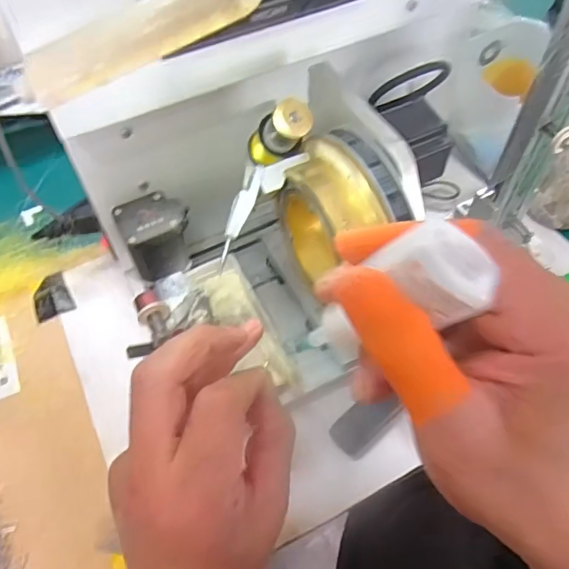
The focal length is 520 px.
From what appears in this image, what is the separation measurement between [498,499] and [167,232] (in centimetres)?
27.2

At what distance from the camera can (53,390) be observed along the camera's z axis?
0.42m

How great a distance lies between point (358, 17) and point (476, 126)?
229mm

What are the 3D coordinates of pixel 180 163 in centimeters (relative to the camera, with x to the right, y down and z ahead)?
(-8.1, -9.5, 40.9)

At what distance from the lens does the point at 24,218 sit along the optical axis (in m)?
0.54

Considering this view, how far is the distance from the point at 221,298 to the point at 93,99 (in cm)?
19.3

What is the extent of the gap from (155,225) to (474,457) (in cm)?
27.5

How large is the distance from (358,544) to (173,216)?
0.43 meters

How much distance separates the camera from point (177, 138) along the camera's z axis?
39.2 cm

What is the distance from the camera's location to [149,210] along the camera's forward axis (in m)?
0.39

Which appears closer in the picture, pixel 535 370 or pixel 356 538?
pixel 535 370

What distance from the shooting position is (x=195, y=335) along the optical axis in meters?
0.23

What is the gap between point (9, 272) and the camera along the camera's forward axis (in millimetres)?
484

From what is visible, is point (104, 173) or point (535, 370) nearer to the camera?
point (535, 370)

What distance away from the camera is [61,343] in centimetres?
44.8

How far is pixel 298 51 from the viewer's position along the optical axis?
1.099 ft

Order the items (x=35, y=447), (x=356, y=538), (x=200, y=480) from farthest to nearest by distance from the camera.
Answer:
(x=356, y=538) > (x=35, y=447) > (x=200, y=480)

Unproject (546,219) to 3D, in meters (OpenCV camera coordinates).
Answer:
(0.259, -0.065, 0.515)

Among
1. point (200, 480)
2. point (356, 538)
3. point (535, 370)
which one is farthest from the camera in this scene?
point (356, 538)

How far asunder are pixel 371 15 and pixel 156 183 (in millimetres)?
198

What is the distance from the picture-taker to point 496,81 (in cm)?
56.6

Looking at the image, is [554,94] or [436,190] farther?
[436,190]

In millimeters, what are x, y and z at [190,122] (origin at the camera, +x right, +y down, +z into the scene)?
(-70, -120, 384)
